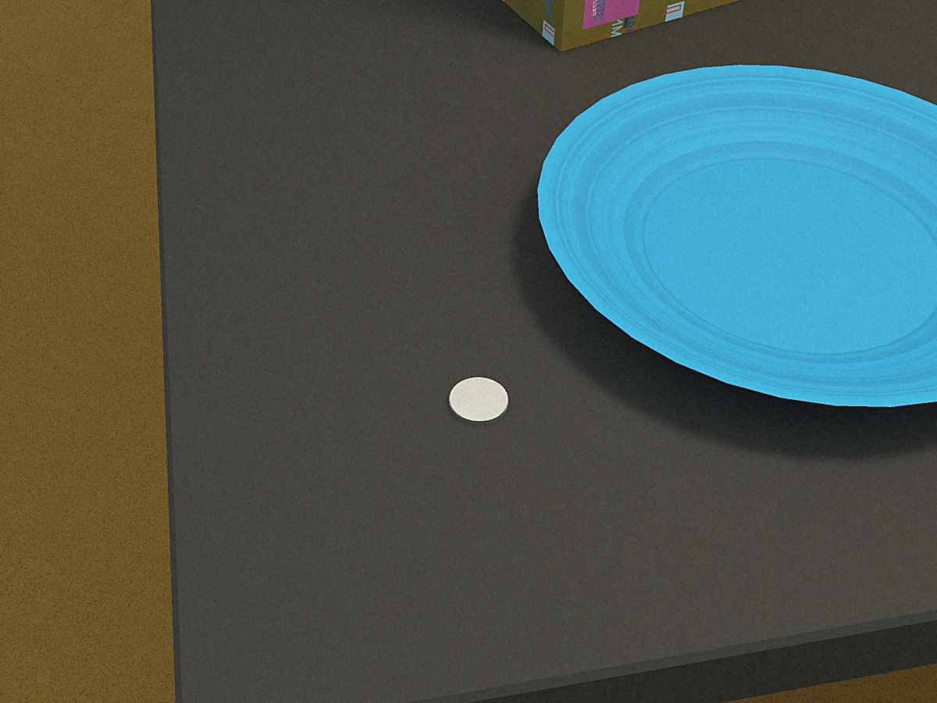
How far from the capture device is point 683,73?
47.9 centimetres

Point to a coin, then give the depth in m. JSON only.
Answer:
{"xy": [479, 401], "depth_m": 0.379}

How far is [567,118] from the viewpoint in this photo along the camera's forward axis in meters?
0.49

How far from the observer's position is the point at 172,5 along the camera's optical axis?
1.808ft

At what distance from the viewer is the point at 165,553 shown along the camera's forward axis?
52.50 inches

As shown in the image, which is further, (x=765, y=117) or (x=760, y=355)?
(x=765, y=117)

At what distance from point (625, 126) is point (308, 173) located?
0.12m

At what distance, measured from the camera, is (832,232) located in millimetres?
439

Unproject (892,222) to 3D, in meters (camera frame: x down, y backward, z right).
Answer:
(-0.048, -0.444, 0.158)

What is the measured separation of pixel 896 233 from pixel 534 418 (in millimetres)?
163

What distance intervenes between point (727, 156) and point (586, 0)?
10.3 cm

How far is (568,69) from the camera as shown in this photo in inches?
20.50

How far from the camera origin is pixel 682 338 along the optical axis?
1.256 ft

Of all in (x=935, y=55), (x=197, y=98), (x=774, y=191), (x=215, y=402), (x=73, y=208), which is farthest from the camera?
(x=73, y=208)

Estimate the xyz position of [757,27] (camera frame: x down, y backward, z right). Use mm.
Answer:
(-149, -549, 133)

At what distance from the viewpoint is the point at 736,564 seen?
34.0 centimetres

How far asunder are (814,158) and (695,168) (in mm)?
48
